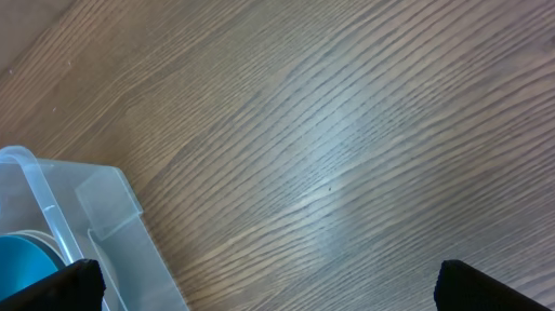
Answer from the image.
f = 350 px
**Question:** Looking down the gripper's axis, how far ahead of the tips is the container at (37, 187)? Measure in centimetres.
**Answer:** About 18.8 centimetres

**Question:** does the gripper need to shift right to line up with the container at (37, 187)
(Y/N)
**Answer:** N

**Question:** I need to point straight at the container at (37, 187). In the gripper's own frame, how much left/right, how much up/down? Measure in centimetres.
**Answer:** Left: 19.8 centimetres / down: 8.2 centimetres

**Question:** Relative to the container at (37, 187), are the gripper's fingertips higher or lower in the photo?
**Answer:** Lower

